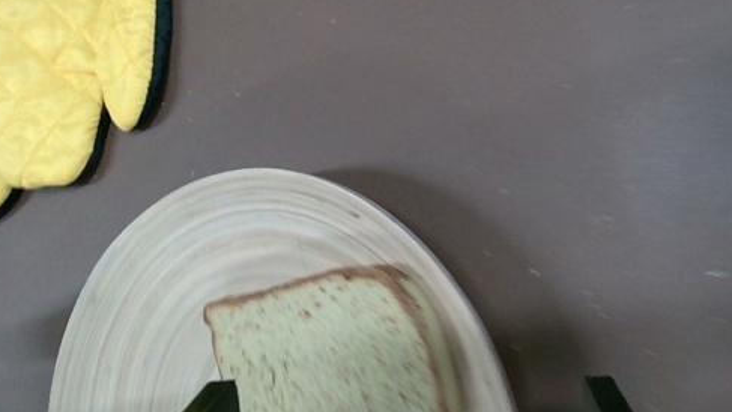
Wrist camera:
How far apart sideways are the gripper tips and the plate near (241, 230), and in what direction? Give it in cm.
10.9 left
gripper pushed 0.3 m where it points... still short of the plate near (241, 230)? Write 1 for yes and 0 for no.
0
